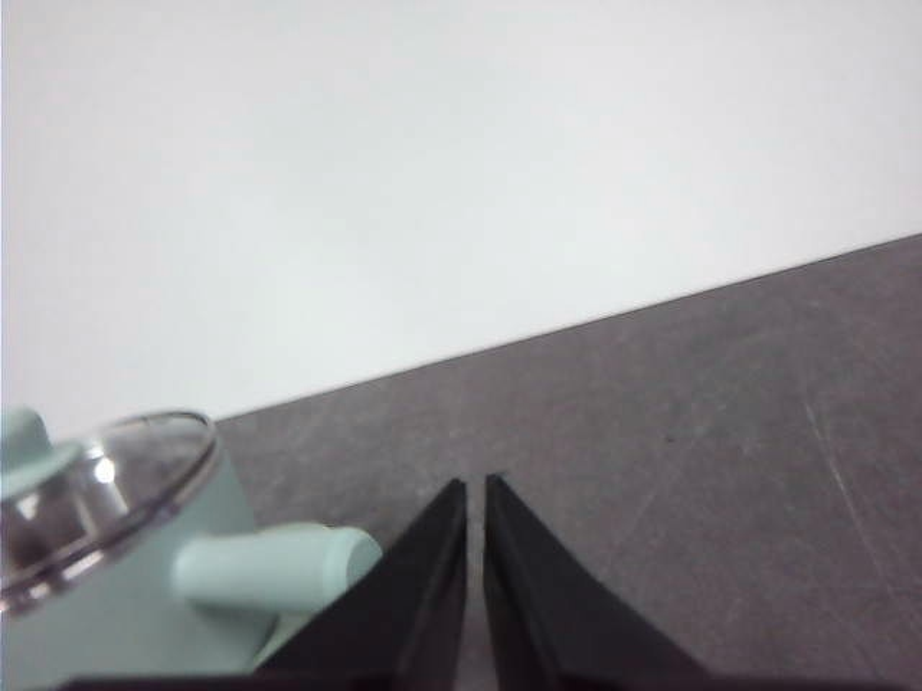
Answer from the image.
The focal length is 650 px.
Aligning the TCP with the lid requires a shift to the left.
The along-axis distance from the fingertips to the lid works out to 15 cm.
